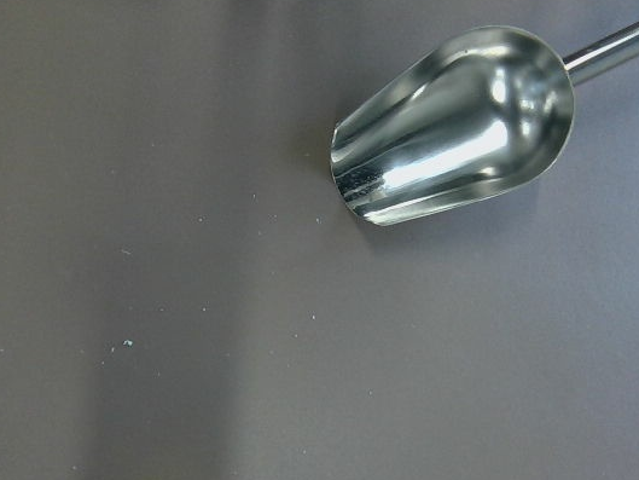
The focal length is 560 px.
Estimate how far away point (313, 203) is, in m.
0.362
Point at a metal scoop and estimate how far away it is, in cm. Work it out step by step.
Pixel: (458, 126)
Endpoints: (494, 27), (558, 155)
Apparent size = √((558 - 494)² + (155 - 27)²) = 143 px
True size ≈ 8.4 cm
Depth = focal length × true size / apparent size = 560 × 8.4 / 143 = 32.9 cm
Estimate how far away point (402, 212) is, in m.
0.351
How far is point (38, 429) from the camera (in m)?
0.353
